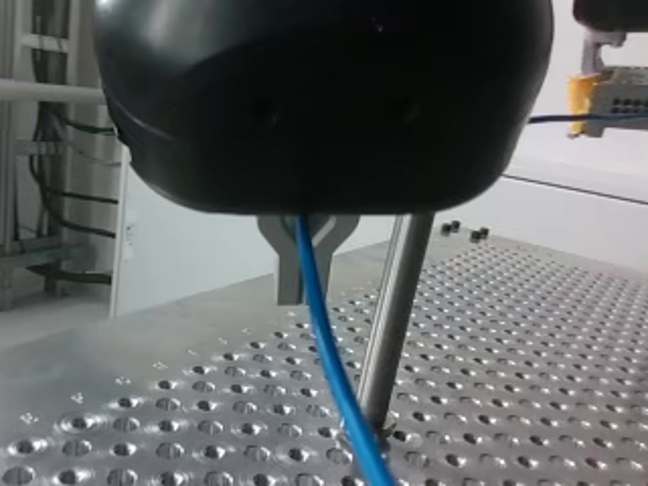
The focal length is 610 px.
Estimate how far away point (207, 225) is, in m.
1.458
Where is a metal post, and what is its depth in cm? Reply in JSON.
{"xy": [412, 231], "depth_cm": 19.6}
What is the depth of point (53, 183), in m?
1.931
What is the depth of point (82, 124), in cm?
189.3
